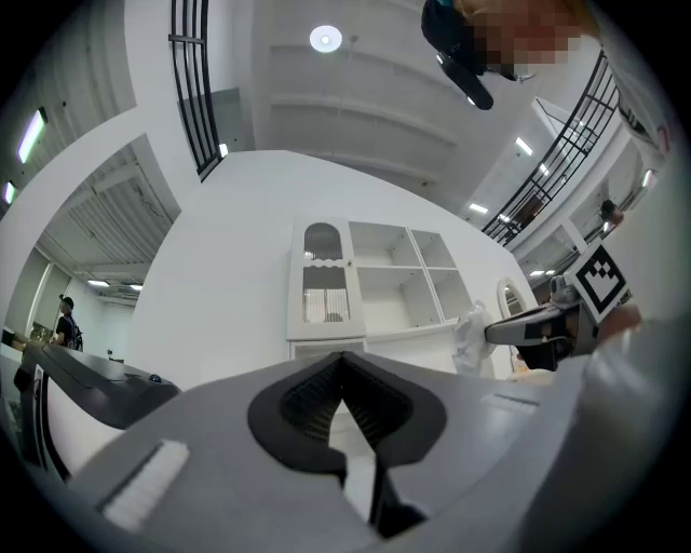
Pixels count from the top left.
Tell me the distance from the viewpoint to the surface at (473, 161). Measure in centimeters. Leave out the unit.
380.6

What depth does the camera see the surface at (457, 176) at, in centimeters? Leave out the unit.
436.9

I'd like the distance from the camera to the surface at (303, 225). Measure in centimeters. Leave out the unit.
81.9

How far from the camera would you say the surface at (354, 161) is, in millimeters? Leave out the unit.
4315

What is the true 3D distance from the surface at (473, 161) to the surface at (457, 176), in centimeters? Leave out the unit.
75.7

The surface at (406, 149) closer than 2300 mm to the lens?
No

